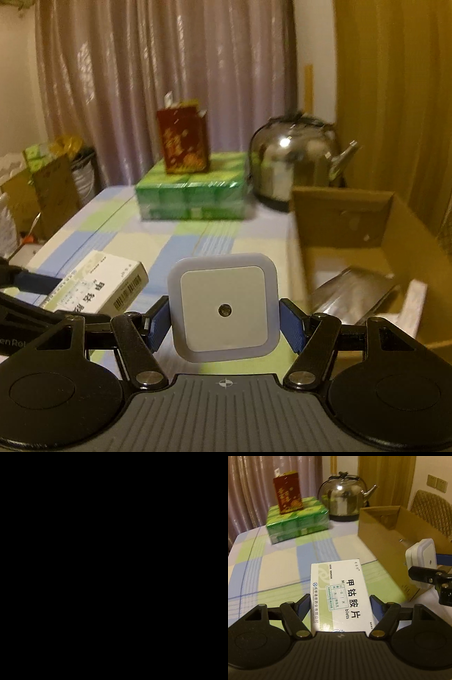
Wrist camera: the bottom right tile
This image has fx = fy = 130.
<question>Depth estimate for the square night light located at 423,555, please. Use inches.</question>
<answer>5.4in</answer>
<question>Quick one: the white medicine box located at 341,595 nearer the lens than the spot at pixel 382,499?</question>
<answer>Yes</answer>
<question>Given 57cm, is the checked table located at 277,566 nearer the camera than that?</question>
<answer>Yes</answer>
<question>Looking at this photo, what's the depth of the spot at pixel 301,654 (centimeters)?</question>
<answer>4.5cm</answer>
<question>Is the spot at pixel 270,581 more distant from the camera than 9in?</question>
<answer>Yes</answer>
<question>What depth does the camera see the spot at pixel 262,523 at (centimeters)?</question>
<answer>123.5cm</answer>
